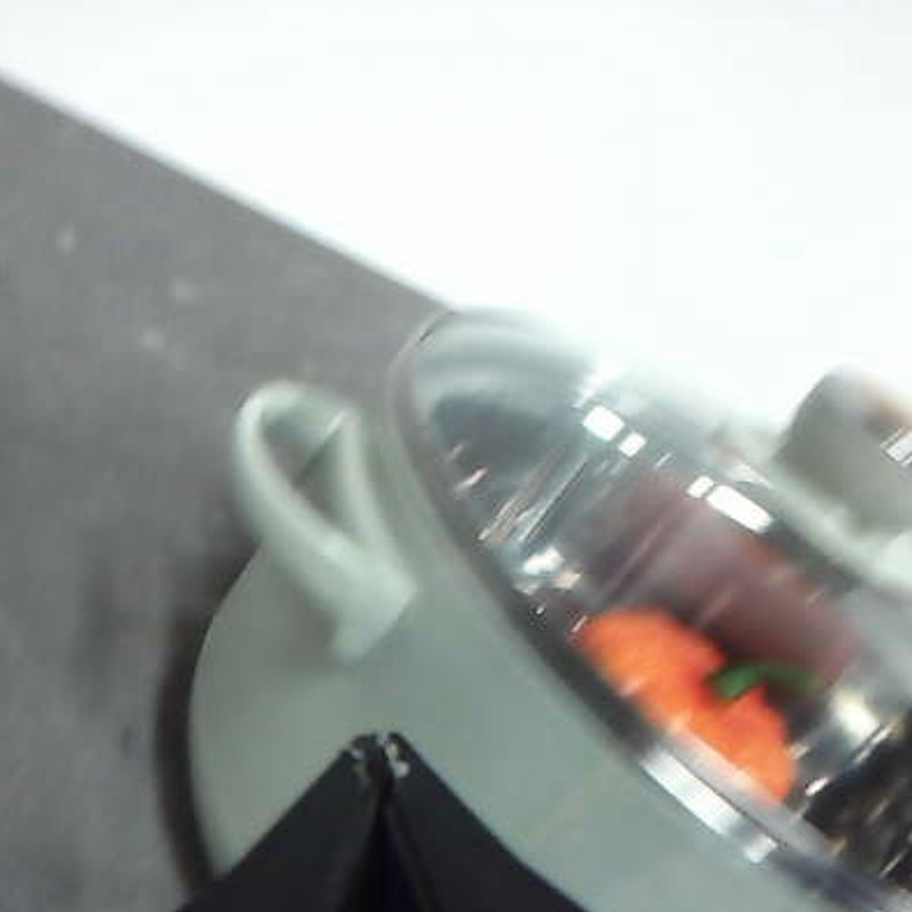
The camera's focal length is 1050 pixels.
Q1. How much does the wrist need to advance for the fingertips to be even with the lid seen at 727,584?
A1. 19.1cm

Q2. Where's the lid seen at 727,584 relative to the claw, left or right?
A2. Right

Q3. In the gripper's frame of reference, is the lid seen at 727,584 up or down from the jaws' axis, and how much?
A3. Down 5.2cm

